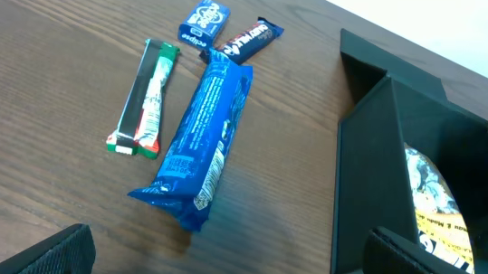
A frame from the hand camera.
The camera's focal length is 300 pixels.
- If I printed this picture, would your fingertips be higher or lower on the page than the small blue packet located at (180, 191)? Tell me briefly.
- The fingertips are lower in the picture.
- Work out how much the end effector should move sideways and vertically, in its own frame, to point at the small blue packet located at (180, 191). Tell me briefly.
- Shift 2.8cm left and 4.0cm down.
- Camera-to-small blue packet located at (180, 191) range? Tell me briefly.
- Looks like 18.6cm.
